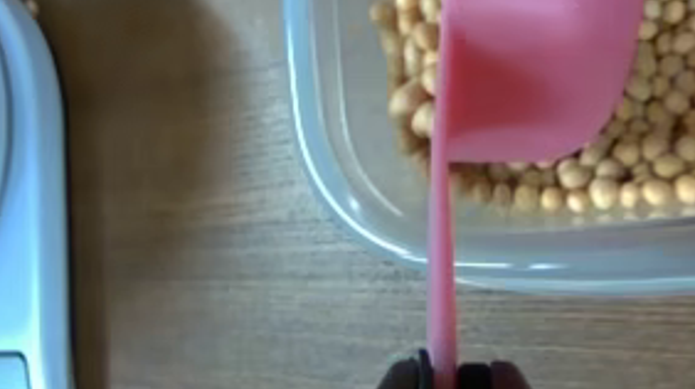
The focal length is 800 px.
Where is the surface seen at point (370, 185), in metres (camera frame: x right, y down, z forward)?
(0.006, -0.002, 0.174)

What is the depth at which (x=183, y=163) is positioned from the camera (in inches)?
11.91

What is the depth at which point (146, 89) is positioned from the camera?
0.314 meters

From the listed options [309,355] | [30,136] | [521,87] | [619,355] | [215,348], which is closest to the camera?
[521,87]

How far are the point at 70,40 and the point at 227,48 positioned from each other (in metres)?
0.086

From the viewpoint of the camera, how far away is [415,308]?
0.812 ft

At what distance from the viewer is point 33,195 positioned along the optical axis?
12.48 inches

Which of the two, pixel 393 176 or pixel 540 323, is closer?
pixel 393 176

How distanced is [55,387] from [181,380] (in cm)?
5.0

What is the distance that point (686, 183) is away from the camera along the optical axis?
0.540ft

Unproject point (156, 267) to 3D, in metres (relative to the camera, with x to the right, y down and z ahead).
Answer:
(-0.069, 0.026, 0.310)

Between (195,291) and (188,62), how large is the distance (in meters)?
0.083

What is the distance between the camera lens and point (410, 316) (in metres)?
0.248

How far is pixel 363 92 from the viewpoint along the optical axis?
0.186m

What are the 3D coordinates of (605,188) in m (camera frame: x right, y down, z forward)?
(0.058, -0.001, 0.176)

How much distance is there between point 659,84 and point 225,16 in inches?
6.58

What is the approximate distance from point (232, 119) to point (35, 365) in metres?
0.116

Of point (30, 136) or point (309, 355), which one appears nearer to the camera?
point (309, 355)

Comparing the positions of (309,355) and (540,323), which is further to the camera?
(309,355)

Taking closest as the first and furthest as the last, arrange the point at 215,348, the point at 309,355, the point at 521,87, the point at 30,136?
1. the point at 521,87
2. the point at 309,355
3. the point at 215,348
4. the point at 30,136

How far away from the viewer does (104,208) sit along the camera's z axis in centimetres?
32.6

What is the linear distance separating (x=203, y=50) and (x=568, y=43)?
0.202m

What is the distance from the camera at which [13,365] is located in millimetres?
321
